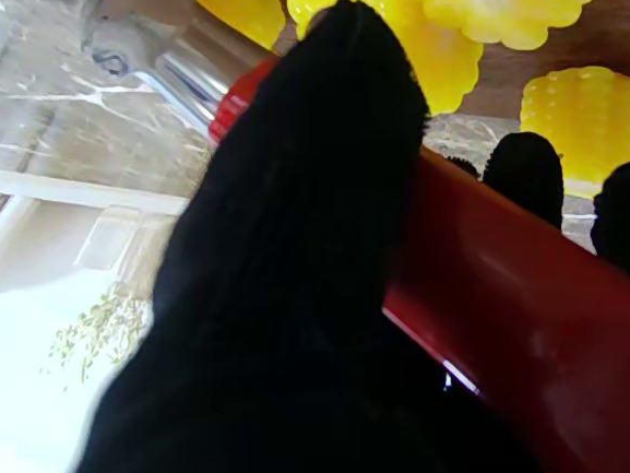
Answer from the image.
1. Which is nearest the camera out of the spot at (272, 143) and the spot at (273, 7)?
The spot at (272, 143)
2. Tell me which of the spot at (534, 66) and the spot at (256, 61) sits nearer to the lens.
The spot at (256, 61)
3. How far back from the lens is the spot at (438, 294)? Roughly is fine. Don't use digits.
Nine centimetres
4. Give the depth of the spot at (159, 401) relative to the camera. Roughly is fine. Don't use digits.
Six centimetres
